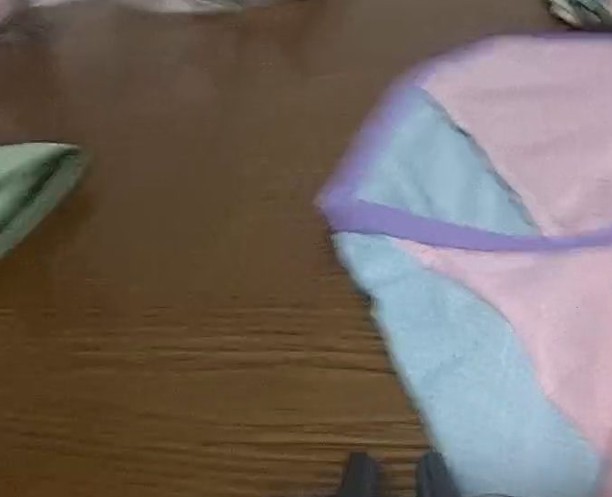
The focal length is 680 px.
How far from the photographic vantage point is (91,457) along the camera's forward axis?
18.8cm

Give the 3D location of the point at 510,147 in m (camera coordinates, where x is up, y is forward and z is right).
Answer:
(0.046, 0.287, 0.090)

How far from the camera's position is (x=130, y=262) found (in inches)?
10.41

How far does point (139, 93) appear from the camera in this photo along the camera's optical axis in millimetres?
416

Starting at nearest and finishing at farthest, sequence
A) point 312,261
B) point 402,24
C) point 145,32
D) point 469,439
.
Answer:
1. point 469,439
2. point 312,261
3. point 402,24
4. point 145,32

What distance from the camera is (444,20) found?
1.468 feet

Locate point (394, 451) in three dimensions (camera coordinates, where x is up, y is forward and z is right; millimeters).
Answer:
(-54, 174, 23)

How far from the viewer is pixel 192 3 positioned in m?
0.543

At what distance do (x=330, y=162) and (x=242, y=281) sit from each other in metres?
0.085

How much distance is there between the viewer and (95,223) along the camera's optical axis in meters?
0.294

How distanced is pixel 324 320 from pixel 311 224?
0.057 meters

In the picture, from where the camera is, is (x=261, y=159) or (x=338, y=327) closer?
(x=338, y=327)

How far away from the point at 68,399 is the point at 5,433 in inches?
0.99

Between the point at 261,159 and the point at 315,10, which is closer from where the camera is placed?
the point at 261,159

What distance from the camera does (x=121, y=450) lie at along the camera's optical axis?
189 millimetres

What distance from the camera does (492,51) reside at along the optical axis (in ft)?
1.259

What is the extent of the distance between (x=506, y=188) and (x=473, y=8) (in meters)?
0.261
